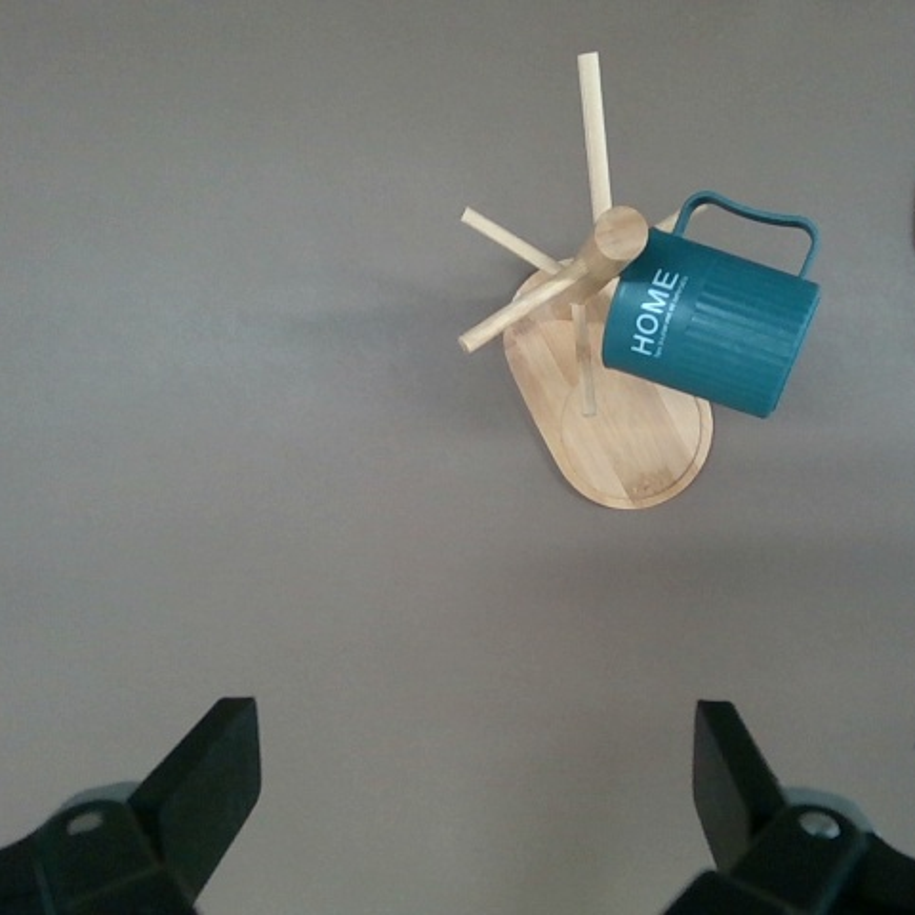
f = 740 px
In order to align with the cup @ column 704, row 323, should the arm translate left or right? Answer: Going by the photo, right.
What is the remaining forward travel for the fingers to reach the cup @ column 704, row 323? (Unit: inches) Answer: 8.6 in in the pointing direction.
